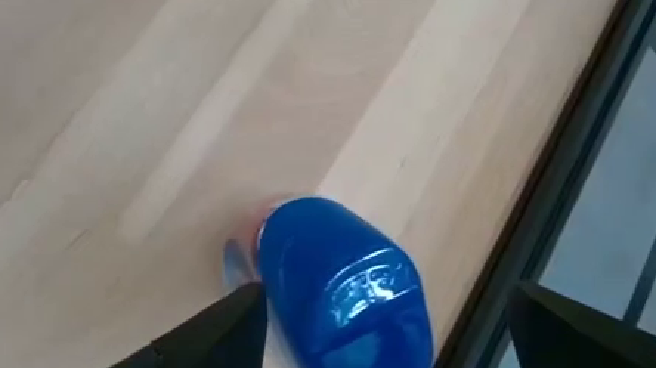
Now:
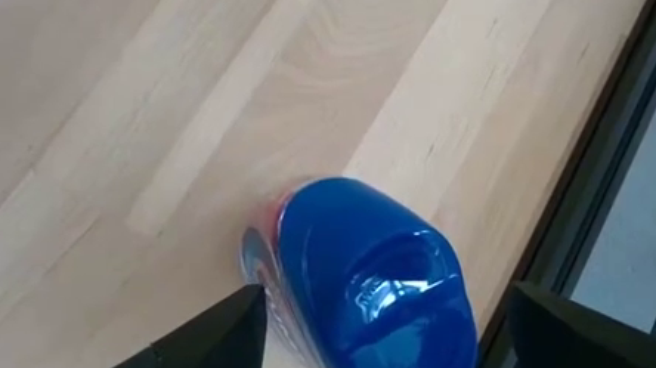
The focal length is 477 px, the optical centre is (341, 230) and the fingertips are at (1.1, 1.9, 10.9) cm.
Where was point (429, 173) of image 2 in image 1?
[401, 183]
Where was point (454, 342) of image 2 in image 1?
[415, 345]
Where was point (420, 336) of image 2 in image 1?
[385, 340]
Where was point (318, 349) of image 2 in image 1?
[292, 352]
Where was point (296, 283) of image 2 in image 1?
[273, 291]
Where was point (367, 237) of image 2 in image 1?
[339, 253]
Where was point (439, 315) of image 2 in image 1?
[403, 321]
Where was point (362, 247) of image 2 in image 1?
[335, 261]
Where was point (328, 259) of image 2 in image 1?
[303, 271]
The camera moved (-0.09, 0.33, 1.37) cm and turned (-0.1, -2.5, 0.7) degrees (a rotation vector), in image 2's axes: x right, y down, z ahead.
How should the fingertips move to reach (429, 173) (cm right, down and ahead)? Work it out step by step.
In image 1: (401, 183)
Lens distortion: small
With the camera's turn undone = (401, 183) rotated by (0.1, 2.5, -0.7) degrees = (422, 181)
Shift in y = 181 - 173 = 8 px, too small to triangulate
Depth ~ 21.3 cm
Right of the camera = (x - centre x) * depth / focal length = (429 - 341) * 21.3 / 477 = 3.9 cm
Down from the camera = (y - centre y) * depth / focal length = (173 - 230) * 21.3 / 477 = -2.5 cm
From the fingertips = (right, down, depth) - fingertips = (3.9, -2.5, 21.3) - (1.1, 1.9, 10.9) = (2.8, -4.4, 10.4) cm
Between the fingers? no
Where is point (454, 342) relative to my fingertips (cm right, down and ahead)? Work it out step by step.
In image 1: (415, 345)
Lens distortion: small
With the camera's turn undone = (415, 345) rotated by (0.1, 2.5, -0.7) degrees = (438, 344)
Shift in x = 438 - 454 = -16 px
Pixels from centre = 438 - 341 = 97 px
Depth = (focal length * move right - pixels from centre * move ahead) / shift = (477 * (-0.09) - 97 * 1.37) / (-16) = (-42.93 - 132.89) / (-16) = -175.82 / (-16) = 11.0 cm
Right of the camera = (x - centre x) * depth / focal length = (454 - 341) * 11.0 / 477 = 2.6 cm
Down from the camera = (y - centre y) * depth / focal length = (342 - 230) * 11.0 / 477 = 2.6 cm
From the fingertips = (right, down, depth) - fingertips = (2.6, 2.6, 11.0) - (1.1, 1.9, 10.9) = (1.5, 0.7, 0.1) cm
Between the fingers? yes
